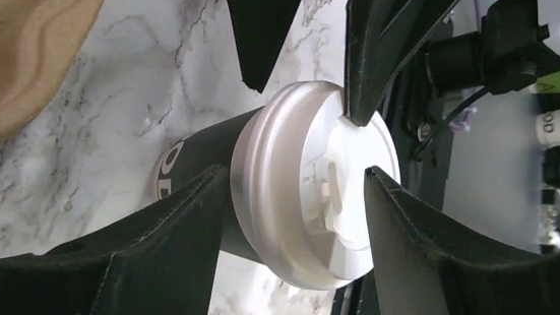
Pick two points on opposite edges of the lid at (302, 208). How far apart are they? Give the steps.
Actual span ≈ 7.9 cm
Opposite edges: (281, 278), (341, 88)
Span in pixels = √((341 − 281)² + (278 − 88)²) = 199 px
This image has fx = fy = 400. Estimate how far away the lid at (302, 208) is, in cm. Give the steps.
Distance = focal length × actual span ÷ span in pixels = 400 × 7.9 ÷ 199 = 15.9 cm
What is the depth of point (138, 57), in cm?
22.8
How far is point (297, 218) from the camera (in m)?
0.142
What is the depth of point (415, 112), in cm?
43.8
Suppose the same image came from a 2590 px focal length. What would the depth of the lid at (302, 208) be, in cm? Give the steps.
Distance = focal length × actual span ÷ span in pixels = 2590 × 7.9 ÷ 199 = 102.8 cm
